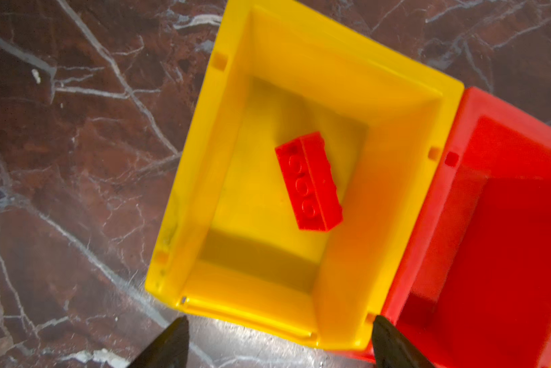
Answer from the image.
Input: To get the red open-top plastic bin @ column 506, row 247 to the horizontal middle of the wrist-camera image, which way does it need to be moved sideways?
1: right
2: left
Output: 2
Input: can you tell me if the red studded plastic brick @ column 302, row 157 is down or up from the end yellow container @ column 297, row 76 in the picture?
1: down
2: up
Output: 1
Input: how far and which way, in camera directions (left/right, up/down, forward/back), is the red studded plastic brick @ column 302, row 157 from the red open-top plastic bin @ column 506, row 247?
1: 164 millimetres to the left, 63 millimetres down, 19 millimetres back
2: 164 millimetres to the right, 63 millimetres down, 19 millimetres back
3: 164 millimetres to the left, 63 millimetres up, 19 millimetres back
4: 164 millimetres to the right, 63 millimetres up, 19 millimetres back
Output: 3
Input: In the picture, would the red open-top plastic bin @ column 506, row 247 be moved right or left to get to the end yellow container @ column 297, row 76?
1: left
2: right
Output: 1
